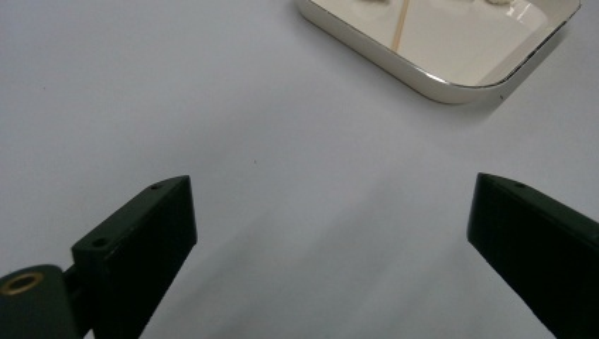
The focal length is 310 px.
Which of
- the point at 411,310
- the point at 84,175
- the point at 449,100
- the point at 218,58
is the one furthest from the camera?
the point at 218,58

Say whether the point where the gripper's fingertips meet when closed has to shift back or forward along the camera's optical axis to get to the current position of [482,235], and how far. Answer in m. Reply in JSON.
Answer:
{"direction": "back", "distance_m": 0.026}

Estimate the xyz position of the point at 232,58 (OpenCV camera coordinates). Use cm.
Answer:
(-4.0, -6.6, 18.2)

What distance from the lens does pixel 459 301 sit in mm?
115

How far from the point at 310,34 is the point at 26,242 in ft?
0.59

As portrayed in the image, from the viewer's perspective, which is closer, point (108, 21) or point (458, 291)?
point (458, 291)

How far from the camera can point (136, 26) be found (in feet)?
0.64

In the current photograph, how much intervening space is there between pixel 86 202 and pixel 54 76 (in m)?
0.09

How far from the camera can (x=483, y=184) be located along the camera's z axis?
0.09 meters

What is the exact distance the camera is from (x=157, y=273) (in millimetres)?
73

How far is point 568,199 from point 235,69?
0.590 ft

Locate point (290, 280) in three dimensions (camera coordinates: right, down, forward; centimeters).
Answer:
(-0.4, 4.2, 11.7)

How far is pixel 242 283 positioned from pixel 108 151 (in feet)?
0.30

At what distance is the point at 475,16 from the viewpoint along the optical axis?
21.0 centimetres

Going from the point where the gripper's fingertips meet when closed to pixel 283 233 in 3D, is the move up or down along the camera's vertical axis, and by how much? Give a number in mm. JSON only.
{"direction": "down", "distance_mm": 19}

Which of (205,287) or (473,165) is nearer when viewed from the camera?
(205,287)

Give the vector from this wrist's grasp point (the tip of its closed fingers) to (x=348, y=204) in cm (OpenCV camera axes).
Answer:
(1.2, 0.8, 2.1)

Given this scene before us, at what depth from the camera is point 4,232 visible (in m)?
0.12

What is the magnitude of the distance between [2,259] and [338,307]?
13.0 centimetres

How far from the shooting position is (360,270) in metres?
0.12

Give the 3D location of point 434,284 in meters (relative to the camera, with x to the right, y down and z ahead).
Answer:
(0.052, 0.044, 0.118)

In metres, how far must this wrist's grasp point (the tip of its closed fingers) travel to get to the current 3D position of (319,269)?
0.03

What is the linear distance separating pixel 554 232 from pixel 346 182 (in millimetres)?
83

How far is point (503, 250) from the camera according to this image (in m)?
0.08

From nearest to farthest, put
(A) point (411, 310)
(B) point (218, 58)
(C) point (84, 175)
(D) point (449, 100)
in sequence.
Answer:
(A) point (411, 310)
(C) point (84, 175)
(D) point (449, 100)
(B) point (218, 58)

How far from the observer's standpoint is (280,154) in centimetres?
14.8

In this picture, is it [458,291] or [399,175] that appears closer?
[458,291]
